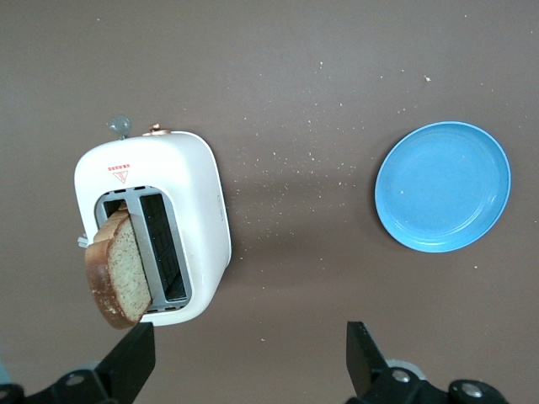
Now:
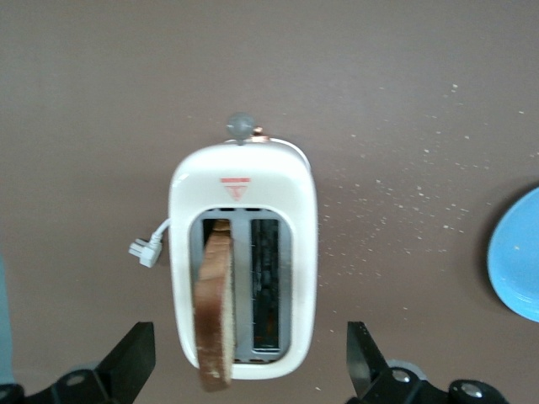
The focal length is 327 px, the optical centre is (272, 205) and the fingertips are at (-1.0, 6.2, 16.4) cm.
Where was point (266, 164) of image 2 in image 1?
[140, 151]
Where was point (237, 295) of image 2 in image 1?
[144, 257]
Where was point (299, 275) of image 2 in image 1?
[185, 234]
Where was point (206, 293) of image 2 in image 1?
[94, 251]
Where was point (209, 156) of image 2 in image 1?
[98, 151]
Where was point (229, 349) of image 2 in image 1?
[128, 294]
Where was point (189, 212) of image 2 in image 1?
[91, 198]
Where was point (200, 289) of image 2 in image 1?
[90, 249]
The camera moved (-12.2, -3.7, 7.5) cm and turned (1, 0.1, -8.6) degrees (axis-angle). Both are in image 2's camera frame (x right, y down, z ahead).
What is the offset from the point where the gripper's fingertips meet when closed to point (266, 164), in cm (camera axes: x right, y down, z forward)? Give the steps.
In image 1: (140, 151)
Lens distortion: small
With the camera's turn undone = (140, 151) rotated by (-1, -0.1, 8.6) degrees = (149, 138)
Shift in x = 149 − 266 = -117 px
Pixels from centre = 149 − 272 = -123 px
Depth = (focal length × move right − pixels from centre × move ahead) ÷ shift = (327 × (-12.2) − (-123) × 7.5) ÷ (-117) = (-3989.4 − (-922.5)) ÷ (-117) = -3066.9 ÷ (-117) = 26.2 cm
Right of the camera = (x − centre x) × depth ÷ focal length = (266 − 272) × 26.2 ÷ 327 = -0.5 cm
Down from the camera = (y − centre y) × depth ÷ focal length = (164 − 205) × 26.2 ÷ 327 = -3.3 cm
From the fingertips = (right, down, depth) − fingertips = (-0.5, -3.3, 26.2) − (-1.0, 6.2, 16.4) = (0.5, -9.5, 9.8) cm
Between the fingers? no
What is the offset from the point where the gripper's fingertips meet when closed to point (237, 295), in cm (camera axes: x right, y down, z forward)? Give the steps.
In image 1: (144, 257)
Lens distortion: small
With the camera's turn undone = (144, 257) rotated by (-1, -0.1, 8.6) degrees = (136, 243)
Shift in x = 136 − 237 = -101 px
Pixels from centre = 136 − 272 = -136 px
Depth = (focal length × move right − pixels from centre × move ahead) ÷ shift = (327 × (-12.2) − (-136) × 7.5) ÷ (-101) = (-3989.4 − (-1020)) ÷ (-101) = -2969.4 ÷ (-101) = 29.4 cm
Right of the camera = (x − centre x) × depth ÷ focal length = (237 − 272) × 29.4 ÷ 327 = -3.1 cm
Down from the camera = (y − centre y) × depth ÷ focal length = (295 − 205) × 29.4 ÷ 327 = 8.1 cm
From the fingertips = (right, down, depth) − fingertips = (-3.1, 8.1, 29.4) − (-1.0, 6.2, 16.4) = (-2.1, 1.9, 13.0) cm
Between the fingers? no
